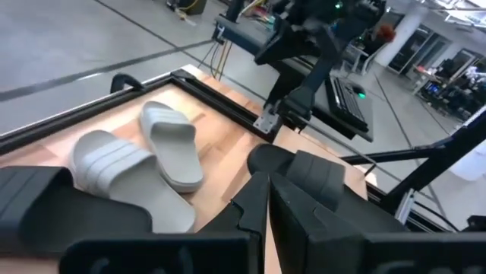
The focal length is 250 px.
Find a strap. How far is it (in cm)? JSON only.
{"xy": [314, 173], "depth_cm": 32.3}
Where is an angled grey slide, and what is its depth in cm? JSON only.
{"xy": [114, 167], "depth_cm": 37.3}
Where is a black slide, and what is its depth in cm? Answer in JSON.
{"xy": [53, 216], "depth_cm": 30.8}
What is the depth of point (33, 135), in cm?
41.2
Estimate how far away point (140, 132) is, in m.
0.54
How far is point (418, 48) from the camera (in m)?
4.92
